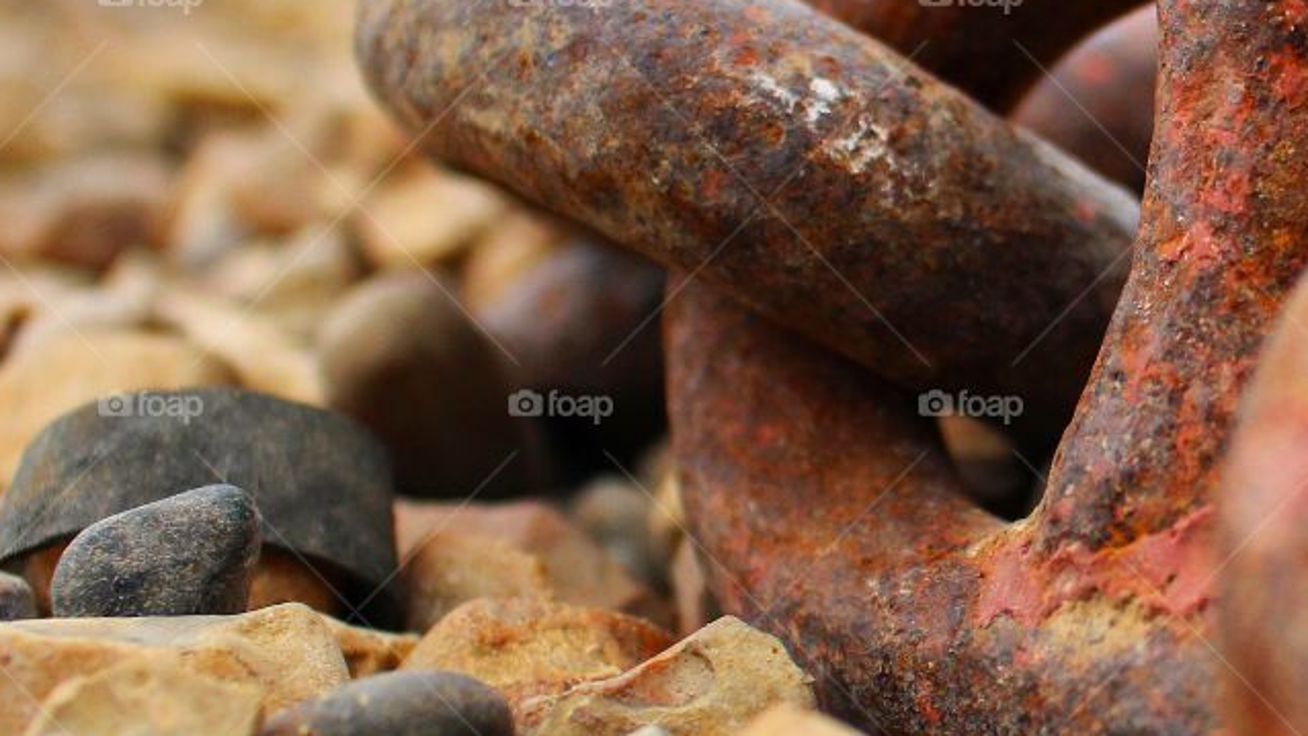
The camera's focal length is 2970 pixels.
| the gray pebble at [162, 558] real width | 1.3 cm |
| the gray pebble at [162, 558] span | 2.5 cm |
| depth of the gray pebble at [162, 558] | 34.7 cm |
